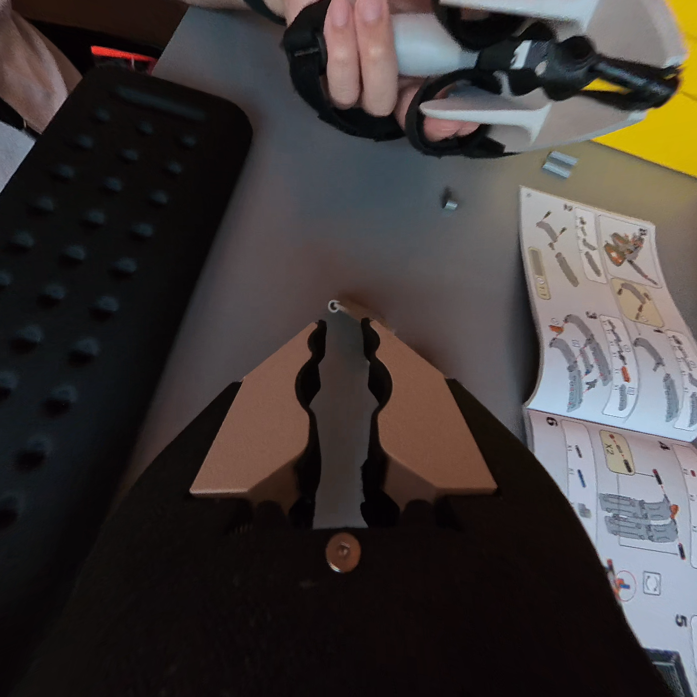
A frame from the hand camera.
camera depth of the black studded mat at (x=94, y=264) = 5.6 in.
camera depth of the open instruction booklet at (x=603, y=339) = 7.5 in.
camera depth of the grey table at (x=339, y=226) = 7.7 in.
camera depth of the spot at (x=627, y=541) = 6.6 in.
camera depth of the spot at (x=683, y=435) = 7.6 in.
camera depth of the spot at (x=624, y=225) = 9.6 in.
